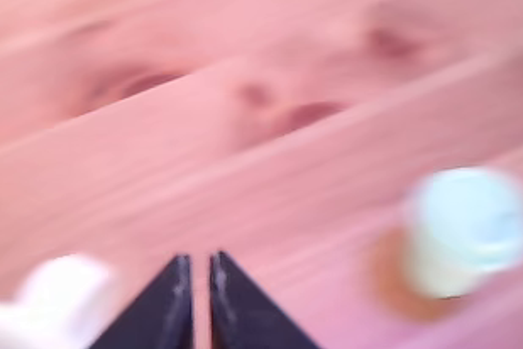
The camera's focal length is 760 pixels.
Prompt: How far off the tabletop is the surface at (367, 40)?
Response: 0.0 centimeters.

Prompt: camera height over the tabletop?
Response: 26.2 centimeters.

